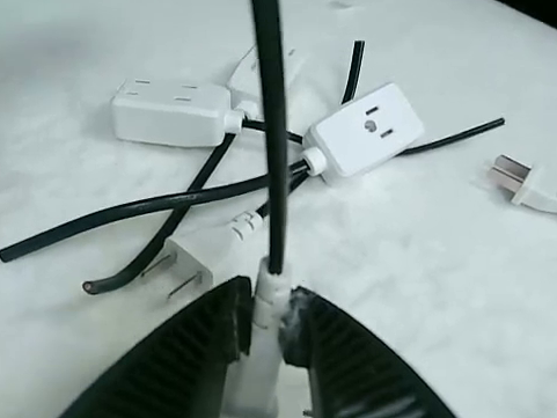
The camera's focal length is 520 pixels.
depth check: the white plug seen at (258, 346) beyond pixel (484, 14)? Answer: No
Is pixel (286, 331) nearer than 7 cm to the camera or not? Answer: No
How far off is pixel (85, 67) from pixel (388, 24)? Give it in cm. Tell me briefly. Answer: The direct distance between pixel (388, 24) and pixel (85, 67) works out to 17.7 cm.
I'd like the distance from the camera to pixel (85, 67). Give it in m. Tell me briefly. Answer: The camera sees pixel (85, 67) at a depth of 0.264 m.
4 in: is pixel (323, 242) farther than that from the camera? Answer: Yes
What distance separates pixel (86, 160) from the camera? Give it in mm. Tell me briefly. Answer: The camera sees pixel (86, 160) at a depth of 225 mm.
